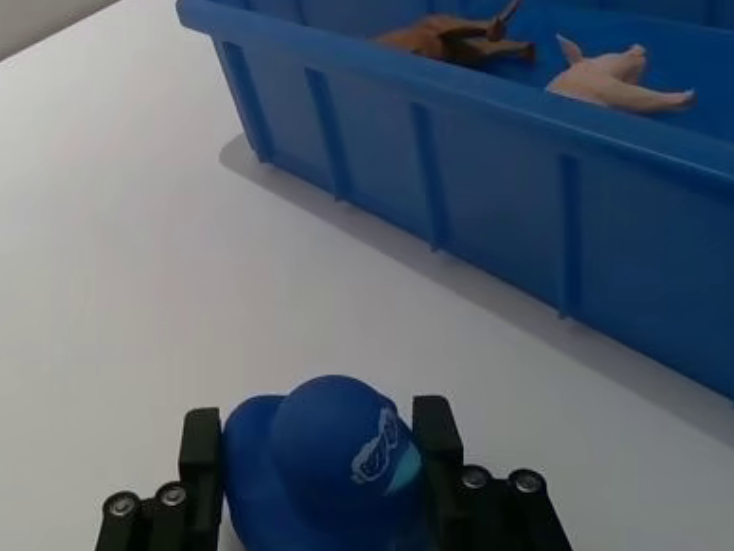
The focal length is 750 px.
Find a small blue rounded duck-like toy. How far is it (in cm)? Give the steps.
Pixel: (322, 462)
Edge pixels: (228, 498), (421, 470)
Apparent span = sqrt((421 - 228)**2 + (498 - 470)**2) = 195 px
True span ~ 4.1 cm
Distance from the camera = focal length * true span / apparent span = 750 * 4.1 / 195 = 15.8 cm
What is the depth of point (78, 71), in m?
0.43
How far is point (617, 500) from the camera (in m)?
0.17
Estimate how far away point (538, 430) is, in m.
0.18
